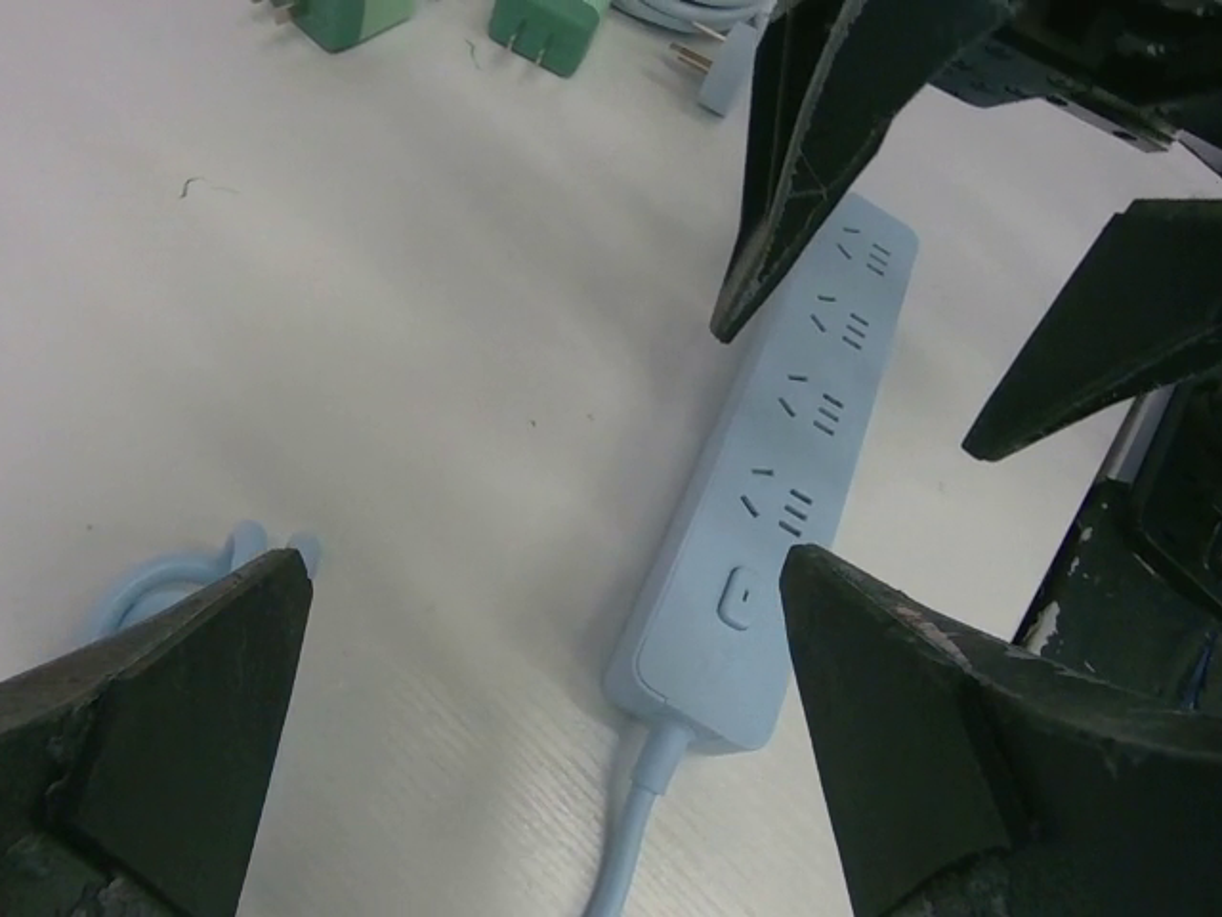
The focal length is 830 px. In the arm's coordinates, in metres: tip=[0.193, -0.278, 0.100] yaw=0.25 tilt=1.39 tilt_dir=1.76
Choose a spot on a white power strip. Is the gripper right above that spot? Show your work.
White power strip: at (695, 677)
Where the gripper would land: (450, 683)
Offset right in the image ≈ 0.061 m
Offset up in the image ≈ 0.000 m
Image right, in the arm's axes = (cos(yaw), sin(yaw)) = (cos(0.25), sin(0.25)) = (0.969, 0.247)
Image up, in the arm's axes = (-sin(yaw), cos(yaw)) = (-0.247, 0.969)
Move = offset right × image right + offset up × image up = 0.061 × (0.969, 0.247) + 0.000 × (-0.247, 0.969) = (0.059, 0.015) m
Target = tip + move = (0.193, -0.278) + (0.059, 0.015) = (0.252, -0.263) m
Distance to move = √(0.059² + 0.015²) = 0.061 m
Lined up (within 0.02 m)? 0.061 ≥ 0.02, so no
